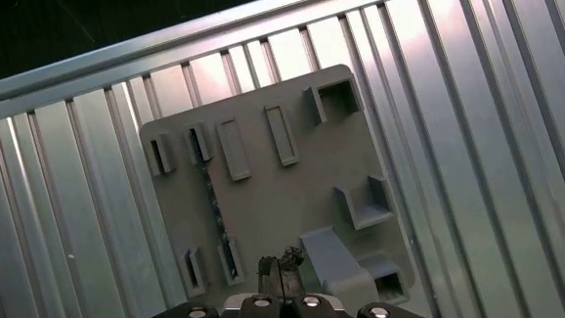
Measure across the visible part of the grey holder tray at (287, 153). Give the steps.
Physical size ≈ 20.0 cm
Edges: (172, 243), (383, 179)
Size in pixels = √((383 − 172)² + (243 − 179)²) = 220 px
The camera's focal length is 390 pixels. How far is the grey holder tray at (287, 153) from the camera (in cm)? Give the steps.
Depth = focal length × physical size / size in pixels = 390 × 20.0 / 220 = 35.5 cm
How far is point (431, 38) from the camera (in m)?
0.374
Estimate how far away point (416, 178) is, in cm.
36.5
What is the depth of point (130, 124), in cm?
37.3
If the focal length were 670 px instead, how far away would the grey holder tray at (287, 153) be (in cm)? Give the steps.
Depth = focal length × physical size / size in pixels = 670 × 20.0 / 220 = 60.9 cm
